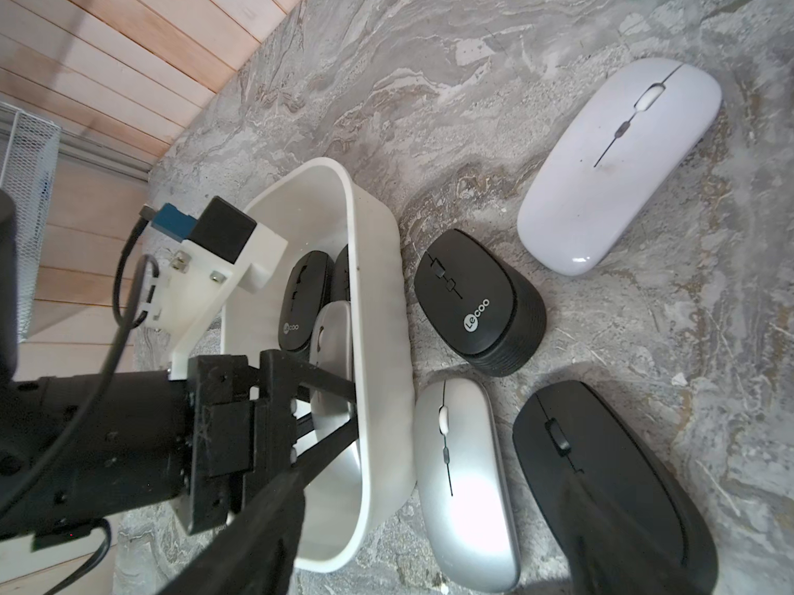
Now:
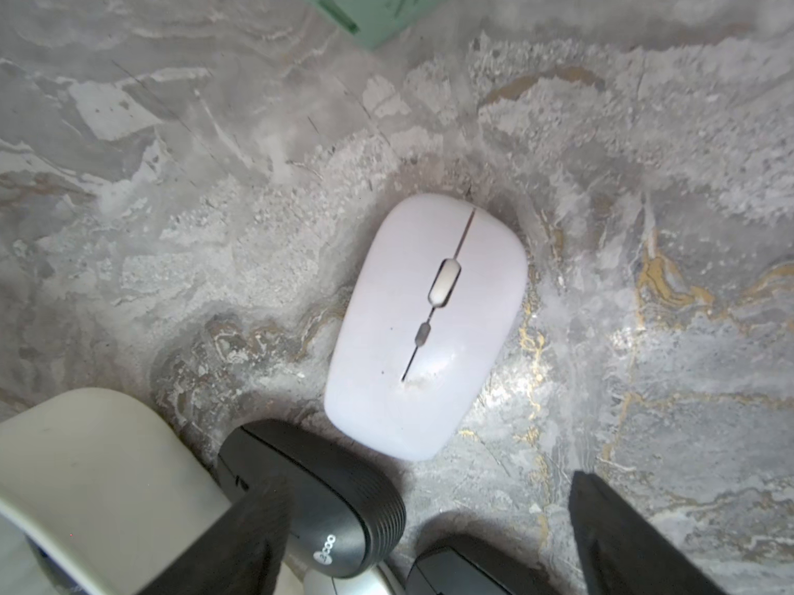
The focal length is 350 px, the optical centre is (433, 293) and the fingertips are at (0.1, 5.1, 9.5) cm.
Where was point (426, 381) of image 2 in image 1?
[614, 167]
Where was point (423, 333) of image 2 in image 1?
[623, 129]
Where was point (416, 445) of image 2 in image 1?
[582, 244]
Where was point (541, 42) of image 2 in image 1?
out of view
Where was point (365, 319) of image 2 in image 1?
[578, 128]
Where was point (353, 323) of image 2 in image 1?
[569, 132]
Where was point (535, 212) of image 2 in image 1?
[735, 83]
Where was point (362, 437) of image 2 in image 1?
[535, 246]
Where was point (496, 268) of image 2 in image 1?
[694, 92]
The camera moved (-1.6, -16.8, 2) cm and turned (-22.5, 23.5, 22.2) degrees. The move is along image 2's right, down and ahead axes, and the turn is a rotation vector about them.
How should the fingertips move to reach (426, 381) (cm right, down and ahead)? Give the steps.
In image 1: (614, 167)
Lens distortion: small
Corrected for the turn = (614, 167) rotated by (22.5, -23.5, -22.2) degrees = (386, -46)
Disparity in y = -46 - 381 = -427 px
Pixels from centre = -46 - 293 = -339 px
Depth = (focal length * move down - pixels from centre * move ahead) / disparity = (350 * (-16.8) - (-339) * 2) / (-427) = (-5880 - (-678)) / (-427) = -5202 / (-427) = 12.2 cm
Right of the camera ~ -0.2 cm
Down from the camera ~ 2.9 cm
Offset = (right, down, depth) - fingertips = (-0.2, 2.9, 12.2) - (0.1, 5.1, 9.5) = (-0.3, -2.2, 2.7) cm
Would closing now pinch that exact spot? no
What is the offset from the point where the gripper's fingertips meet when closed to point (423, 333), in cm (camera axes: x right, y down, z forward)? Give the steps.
In image 1: (623, 129)
Lens distortion: small
Corrected for the turn = (623, 129) rotated by (22.5, -23.5, -22.2) degrees = (379, -108)
Disparity in y = -108 - 333 = -441 px
Pixels from centre = -108 - 293 = -401 px
Depth = (focal length * move down - pixels from centre * move ahead) / disparity = (350 * (-16.8) - (-401) * 2) / (-441) = (-5880 - (-802)) / (-441) = -5078 / (-441) = 11.5 cm
Right of the camera = (x - centre x) * depth / focal length = (423 - 433) * 11.5 / 350 = -0.3 cm
Down from the camera = (y - centre y) * depth / focal length = (333 - 293) * 11.5 / 350 = 1.3 cm
Offset = (right, down, depth) - fingertips = (-0.3, 1.3, 11.5) - (0.1, 5.1, 9.5) = (-0.4, -3.8, 2.0) cm
Would closing now pinch that exact spot? no
